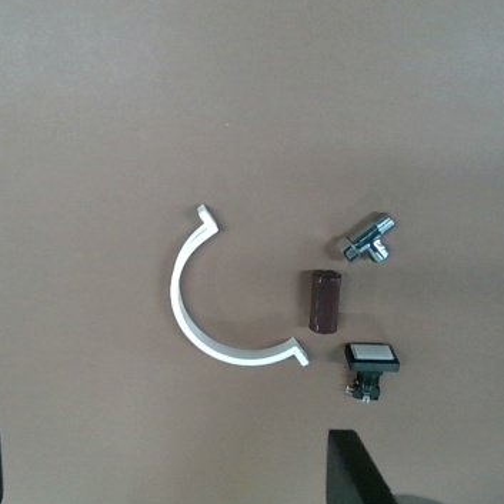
### How far forward, along the gripper's axis, is the white curved clip @ x=237, y=356 from the tips of the jaws?
16.5 inches ahead.

### Which way, and how far, should the hand shift sideways to be centered on the white curved clip @ x=237, y=356?
Close to 2.0 inches to the right.

